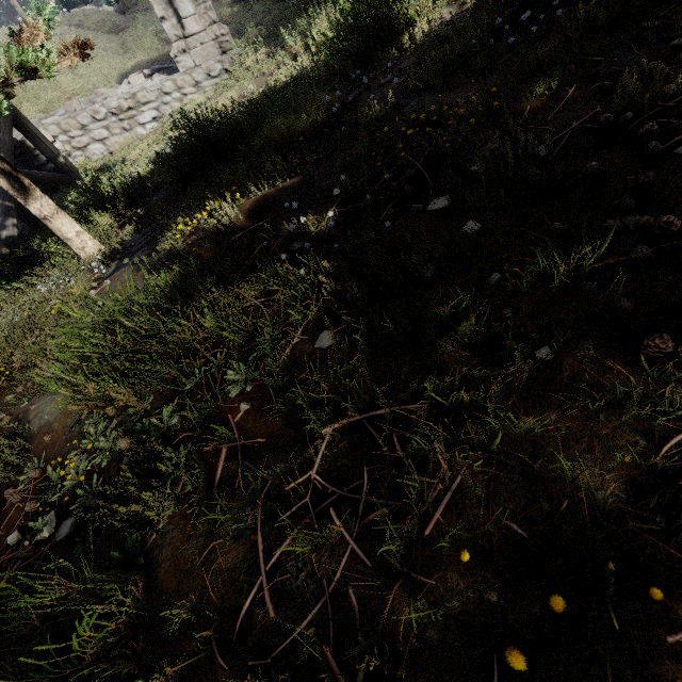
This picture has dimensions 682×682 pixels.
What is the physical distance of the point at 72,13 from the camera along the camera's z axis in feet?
76.3

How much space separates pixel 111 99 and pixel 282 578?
55.0 ft

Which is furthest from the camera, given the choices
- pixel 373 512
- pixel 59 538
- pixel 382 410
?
pixel 59 538

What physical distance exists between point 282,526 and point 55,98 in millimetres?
24615

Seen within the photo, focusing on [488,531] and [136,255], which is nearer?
[488,531]

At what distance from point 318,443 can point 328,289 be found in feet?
2.73

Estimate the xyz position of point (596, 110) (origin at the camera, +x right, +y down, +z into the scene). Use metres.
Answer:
(1.40, -1.27, 1.88)

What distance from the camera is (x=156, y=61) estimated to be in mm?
19266

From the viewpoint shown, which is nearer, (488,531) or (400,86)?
(488,531)

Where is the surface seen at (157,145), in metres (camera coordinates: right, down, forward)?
(-5.42, -5.77, 10.05)

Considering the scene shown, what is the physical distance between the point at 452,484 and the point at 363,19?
6425 millimetres

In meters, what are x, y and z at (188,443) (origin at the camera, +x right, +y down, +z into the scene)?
(-0.83, 0.56, 1.86)

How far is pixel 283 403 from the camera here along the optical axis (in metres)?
1.71

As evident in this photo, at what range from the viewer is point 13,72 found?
151 inches

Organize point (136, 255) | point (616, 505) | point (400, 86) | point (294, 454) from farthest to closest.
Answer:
point (136, 255), point (400, 86), point (294, 454), point (616, 505)

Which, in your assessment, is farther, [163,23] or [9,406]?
[163,23]

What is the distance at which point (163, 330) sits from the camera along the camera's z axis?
2010 mm

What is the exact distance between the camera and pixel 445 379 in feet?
4.05

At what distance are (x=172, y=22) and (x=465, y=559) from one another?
17784 mm

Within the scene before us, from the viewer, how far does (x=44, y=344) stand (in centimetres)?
346

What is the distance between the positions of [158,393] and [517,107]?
10.3ft

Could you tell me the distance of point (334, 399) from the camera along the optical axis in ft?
4.94

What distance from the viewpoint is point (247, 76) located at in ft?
32.6
